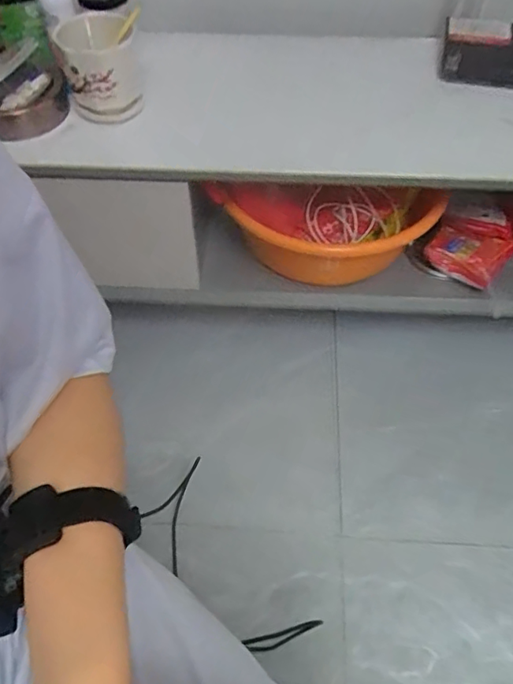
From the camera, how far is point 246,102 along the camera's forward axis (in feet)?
3.52

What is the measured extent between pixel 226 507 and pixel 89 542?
0.68 metres

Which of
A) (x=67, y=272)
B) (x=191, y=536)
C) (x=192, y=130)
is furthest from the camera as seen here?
(x=192, y=130)

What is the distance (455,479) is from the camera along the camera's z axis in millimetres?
908

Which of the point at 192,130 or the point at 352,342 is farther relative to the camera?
the point at 192,130

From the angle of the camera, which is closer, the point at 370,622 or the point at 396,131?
the point at 370,622

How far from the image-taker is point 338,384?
101.4cm

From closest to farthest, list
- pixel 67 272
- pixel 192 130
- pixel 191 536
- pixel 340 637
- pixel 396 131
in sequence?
pixel 67 272, pixel 340 637, pixel 191 536, pixel 396 131, pixel 192 130

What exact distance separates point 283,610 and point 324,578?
79 mm

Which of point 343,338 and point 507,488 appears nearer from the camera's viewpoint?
point 507,488

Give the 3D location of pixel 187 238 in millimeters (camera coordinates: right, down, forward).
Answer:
(-103, -155, 805)

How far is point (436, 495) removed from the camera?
898 mm

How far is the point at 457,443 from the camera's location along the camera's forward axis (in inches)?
36.73

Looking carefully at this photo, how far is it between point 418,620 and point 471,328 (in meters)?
0.50

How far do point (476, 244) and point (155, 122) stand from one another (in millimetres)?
753

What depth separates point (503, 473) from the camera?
89.8cm

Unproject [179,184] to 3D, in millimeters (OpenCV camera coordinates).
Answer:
(-105, -213, 726)

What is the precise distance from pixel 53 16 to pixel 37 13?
5.7 cm

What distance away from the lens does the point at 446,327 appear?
993mm

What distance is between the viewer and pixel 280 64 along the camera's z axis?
956 millimetres

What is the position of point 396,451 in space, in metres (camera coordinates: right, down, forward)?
(0.249, 0.196, 0.954)

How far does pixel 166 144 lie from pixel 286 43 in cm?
41.8

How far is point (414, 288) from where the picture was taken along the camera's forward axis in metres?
0.94
